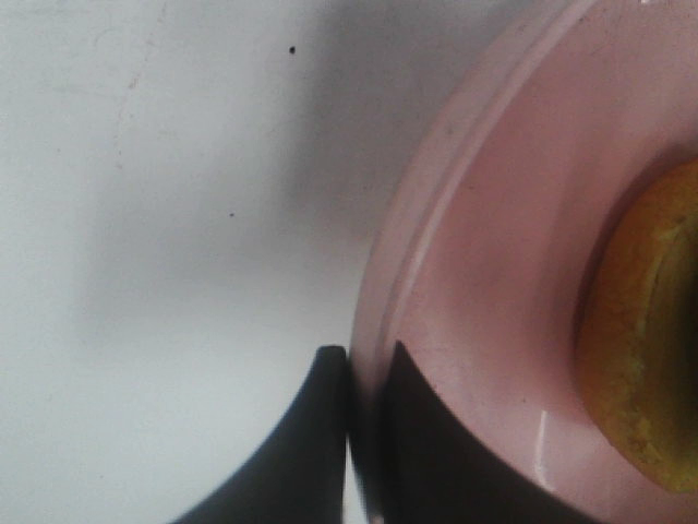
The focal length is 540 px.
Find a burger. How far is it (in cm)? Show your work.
Position in the image: (644, 329)
Edges: (636, 200), (636, 467)
Size in the image = 467 - 200 = 267 px
Physical size: about 6.7 cm
Depth = focal length * physical size / size in the image = 540 * 6.7 / 267 = 13.6 cm
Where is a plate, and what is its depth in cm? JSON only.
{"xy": [480, 241], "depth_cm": 12.9}
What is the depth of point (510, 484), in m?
0.071
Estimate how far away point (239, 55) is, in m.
0.135
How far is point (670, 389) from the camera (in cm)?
13.3
